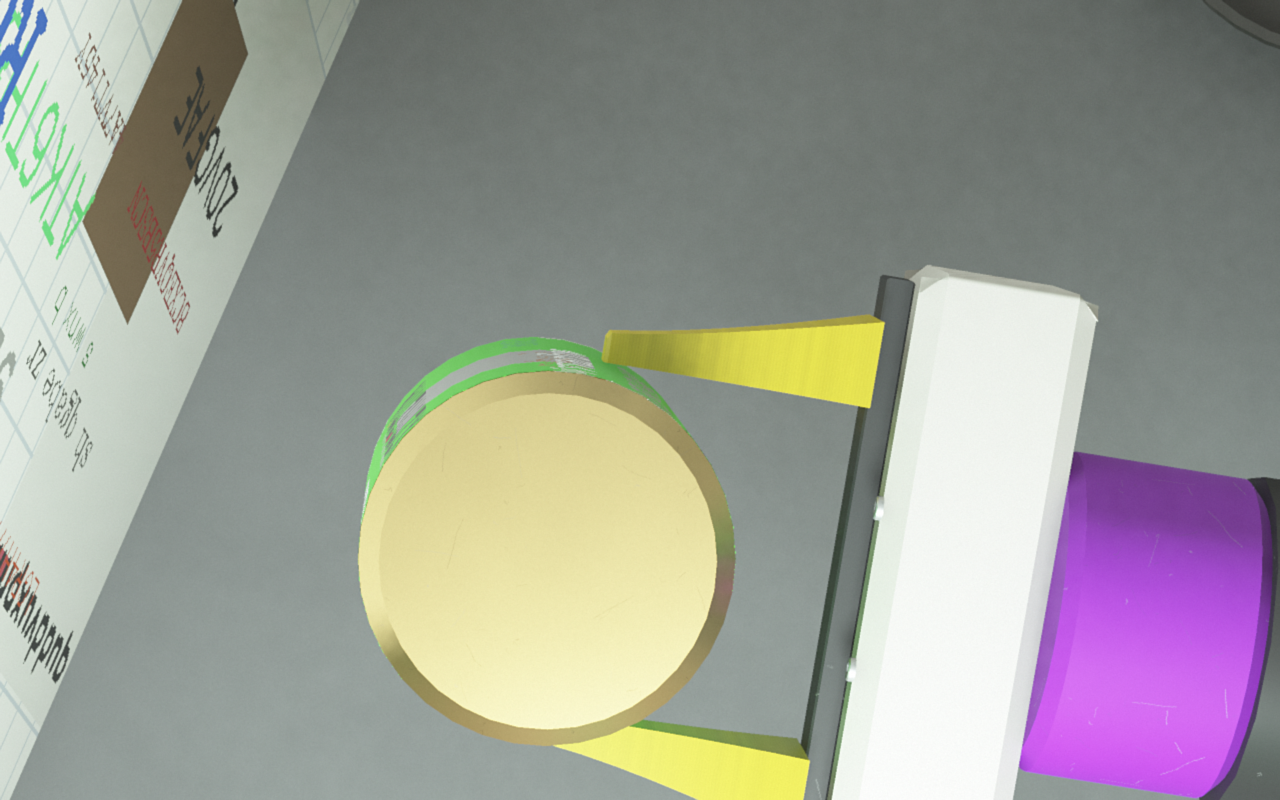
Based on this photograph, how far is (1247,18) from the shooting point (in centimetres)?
106.8

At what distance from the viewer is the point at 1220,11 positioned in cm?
105.5

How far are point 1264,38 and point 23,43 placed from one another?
0.376m

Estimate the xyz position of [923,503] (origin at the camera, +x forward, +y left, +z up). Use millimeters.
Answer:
(816, -58, -21)

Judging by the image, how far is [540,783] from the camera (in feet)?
3.367

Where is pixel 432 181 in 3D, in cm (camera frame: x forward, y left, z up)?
(107.6, 5.6, 5.9)

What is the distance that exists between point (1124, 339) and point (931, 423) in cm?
25.5

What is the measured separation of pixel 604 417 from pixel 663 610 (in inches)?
1.56

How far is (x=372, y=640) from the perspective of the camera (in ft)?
3.406

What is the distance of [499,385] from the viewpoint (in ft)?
2.544

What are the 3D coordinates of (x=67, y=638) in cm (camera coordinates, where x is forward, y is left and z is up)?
(102.7, 14.8, -6.2)

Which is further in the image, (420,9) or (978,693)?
(420,9)

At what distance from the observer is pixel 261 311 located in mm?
1066

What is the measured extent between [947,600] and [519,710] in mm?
97

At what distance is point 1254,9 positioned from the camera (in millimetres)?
1075

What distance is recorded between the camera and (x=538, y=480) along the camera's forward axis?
2.542ft

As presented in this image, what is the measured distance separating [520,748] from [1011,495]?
24.8 cm

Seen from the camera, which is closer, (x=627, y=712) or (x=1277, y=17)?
(x=627, y=712)

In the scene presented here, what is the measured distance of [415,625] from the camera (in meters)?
0.776

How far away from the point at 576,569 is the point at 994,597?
0.313ft
